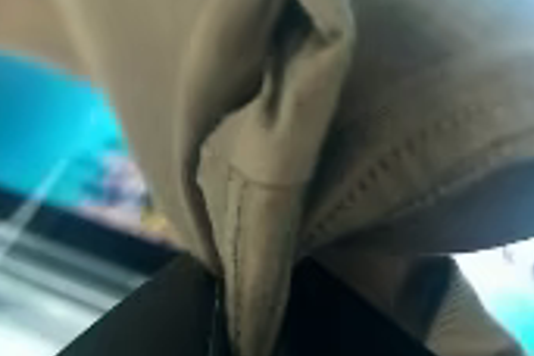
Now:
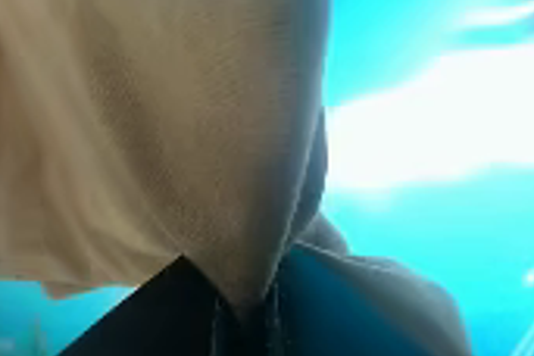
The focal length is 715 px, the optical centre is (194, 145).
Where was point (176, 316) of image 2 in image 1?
on the gripper
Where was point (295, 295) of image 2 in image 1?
on the gripper
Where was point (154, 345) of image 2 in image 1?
on the gripper
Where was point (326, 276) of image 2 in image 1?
on the gripper
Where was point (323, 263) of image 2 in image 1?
on the gripper
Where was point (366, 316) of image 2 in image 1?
on the gripper
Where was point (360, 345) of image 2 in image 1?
on the gripper
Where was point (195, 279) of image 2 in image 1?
on the gripper
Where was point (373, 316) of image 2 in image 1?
on the gripper
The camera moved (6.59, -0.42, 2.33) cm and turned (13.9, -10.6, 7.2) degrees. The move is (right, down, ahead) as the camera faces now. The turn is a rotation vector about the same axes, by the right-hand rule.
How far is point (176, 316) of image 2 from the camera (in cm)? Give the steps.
Match in image 1: it moves with the camera, so can't triangulate
Depth: about 11.4 cm
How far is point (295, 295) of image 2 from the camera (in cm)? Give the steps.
Match in image 1: it moves with the camera, so can't triangulate
Depth: about 12.7 cm
